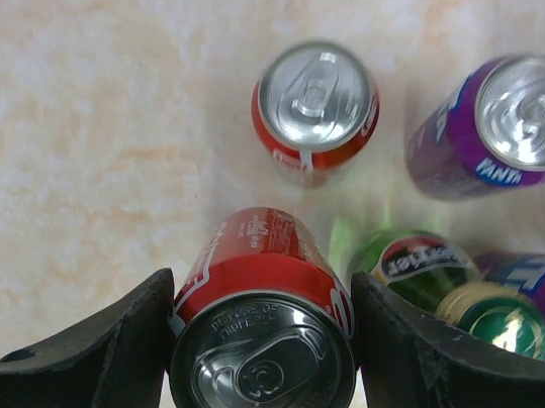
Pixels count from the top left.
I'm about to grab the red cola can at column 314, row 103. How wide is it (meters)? 0.060 meters.
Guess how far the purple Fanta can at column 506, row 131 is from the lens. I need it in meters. 0.178 meters.
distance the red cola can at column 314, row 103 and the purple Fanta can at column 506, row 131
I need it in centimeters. 8.8 centimeters.
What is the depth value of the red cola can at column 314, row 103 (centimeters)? 18.7 centimeters.
